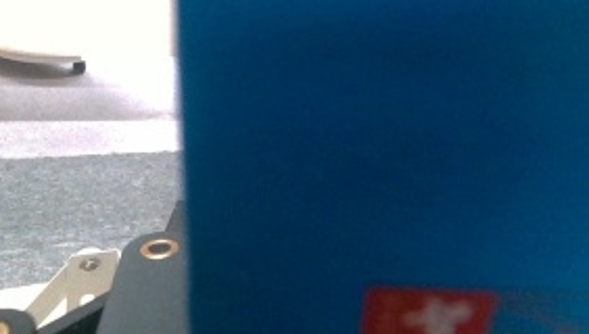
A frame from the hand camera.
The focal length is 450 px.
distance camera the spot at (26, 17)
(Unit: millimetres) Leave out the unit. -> 1152
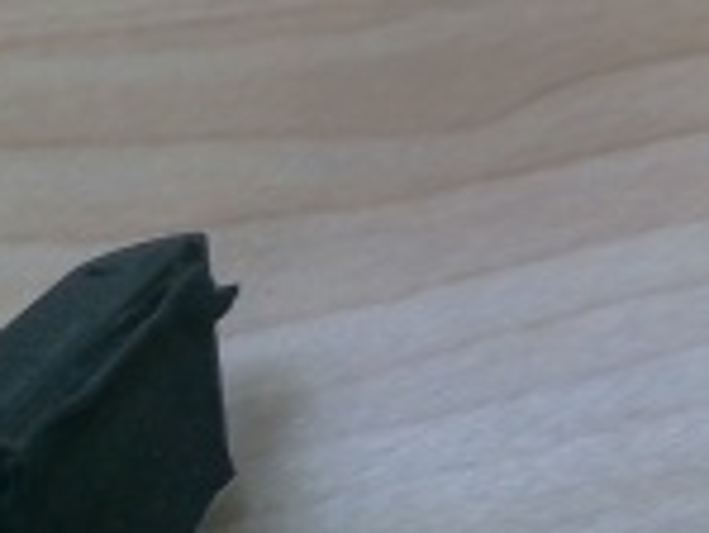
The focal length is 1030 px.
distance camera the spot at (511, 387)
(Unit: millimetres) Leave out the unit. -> 113
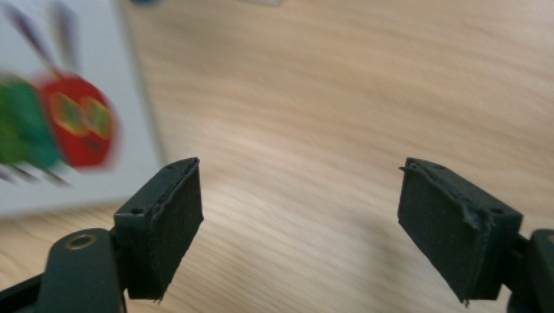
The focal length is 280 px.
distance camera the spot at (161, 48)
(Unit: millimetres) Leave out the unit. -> 199
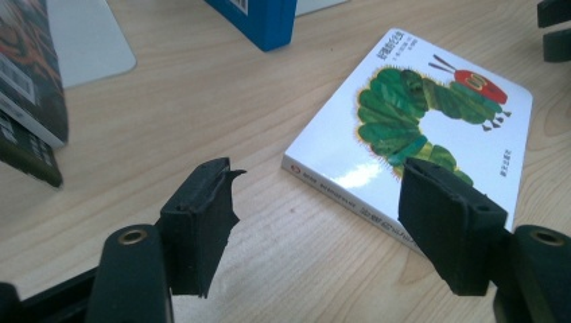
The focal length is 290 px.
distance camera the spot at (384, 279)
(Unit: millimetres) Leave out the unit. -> 153
